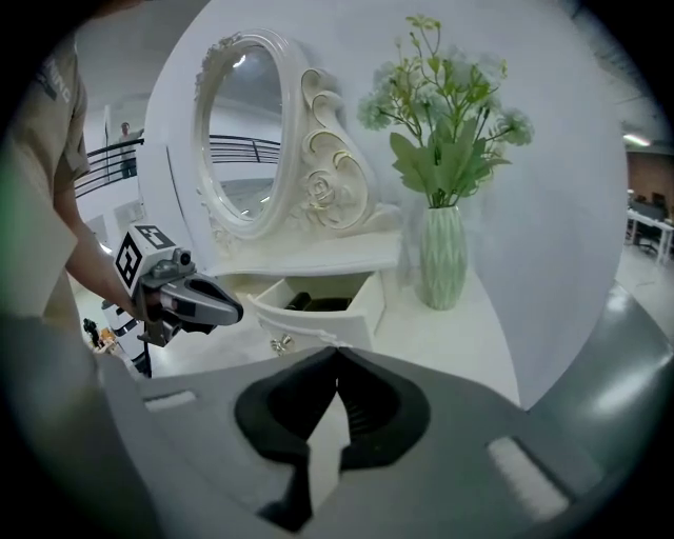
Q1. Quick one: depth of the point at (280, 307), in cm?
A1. Approx. 22.9 centimetres.

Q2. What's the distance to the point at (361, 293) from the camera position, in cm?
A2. Approx. 14.9 centimetres.

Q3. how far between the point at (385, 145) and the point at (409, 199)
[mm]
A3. Approx. 104 millimetres.

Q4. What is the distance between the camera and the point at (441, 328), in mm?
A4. Approx. 161 millimetres.

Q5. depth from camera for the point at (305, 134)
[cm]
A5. Approx. 23.6 centimetres.

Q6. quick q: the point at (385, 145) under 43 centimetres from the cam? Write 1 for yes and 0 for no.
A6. 1

